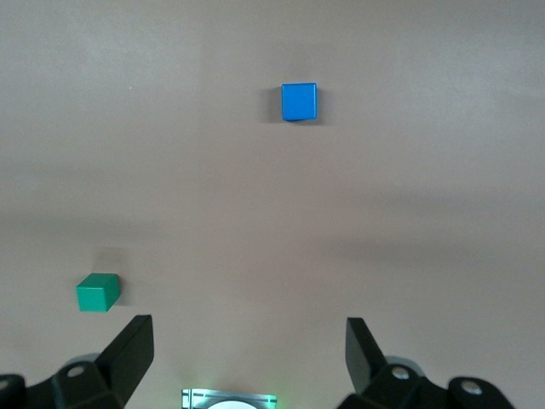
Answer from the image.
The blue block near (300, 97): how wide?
roughly 5.1 centimeters

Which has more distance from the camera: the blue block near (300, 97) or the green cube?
the green cube

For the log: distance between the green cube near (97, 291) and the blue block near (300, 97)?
roughly 46.3 centimeters

